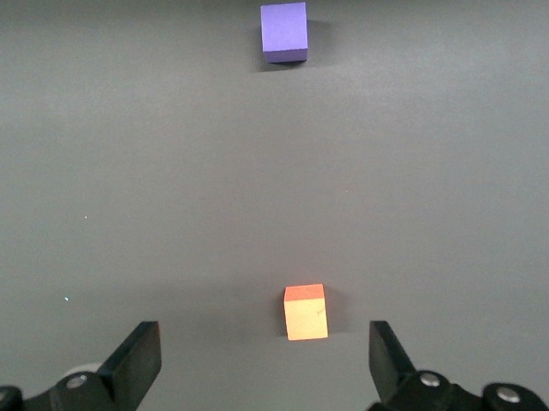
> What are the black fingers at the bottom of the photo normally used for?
They are normally used for gripping and picking up objects.
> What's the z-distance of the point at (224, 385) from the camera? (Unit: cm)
62.3 centimeters
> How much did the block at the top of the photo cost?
Can't tell from the photo.
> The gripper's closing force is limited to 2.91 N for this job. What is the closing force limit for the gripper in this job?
The closing force limit is 2.91 N.
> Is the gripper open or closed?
It is open.
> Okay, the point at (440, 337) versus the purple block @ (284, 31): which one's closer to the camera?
The purple block @ (284, 31)
